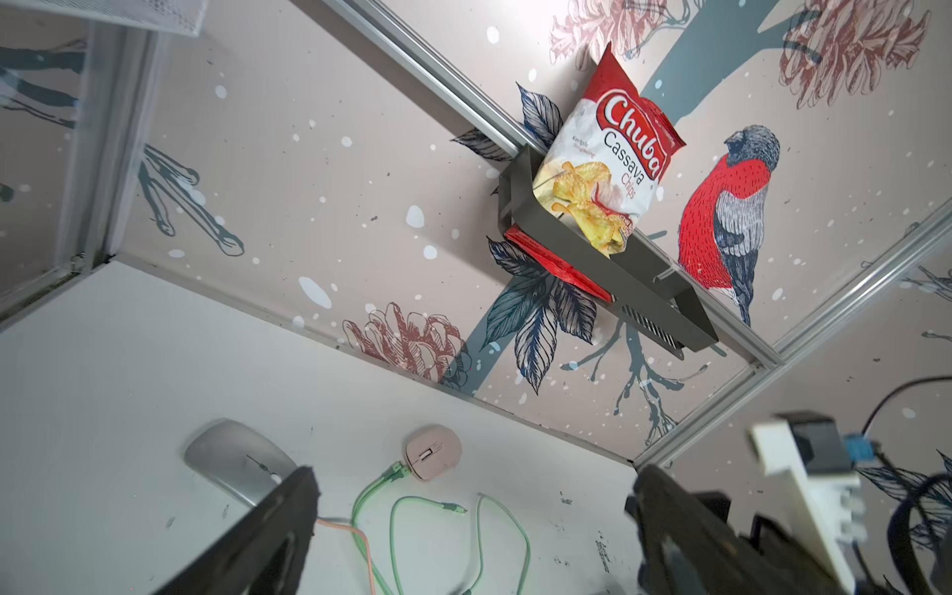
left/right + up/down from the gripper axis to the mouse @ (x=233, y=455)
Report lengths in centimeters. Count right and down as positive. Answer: -24.3, 20.3
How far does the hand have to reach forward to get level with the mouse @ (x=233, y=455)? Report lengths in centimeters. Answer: 16.9
